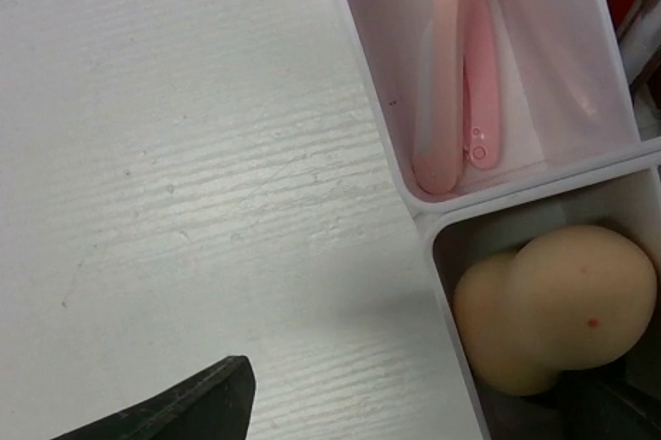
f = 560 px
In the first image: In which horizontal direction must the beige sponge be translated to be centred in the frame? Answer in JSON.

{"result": "left"}

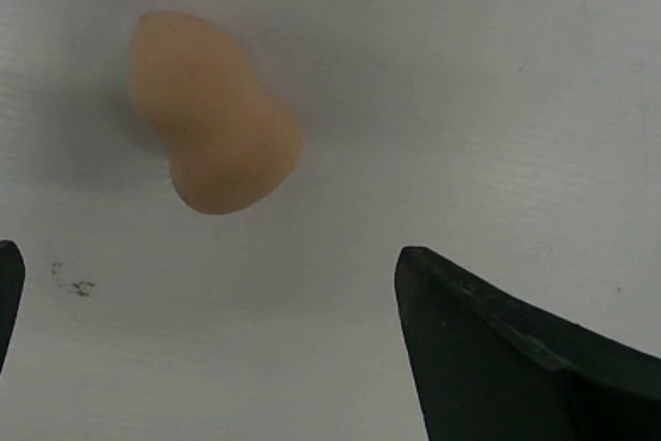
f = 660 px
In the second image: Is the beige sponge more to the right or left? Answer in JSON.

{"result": "left"}

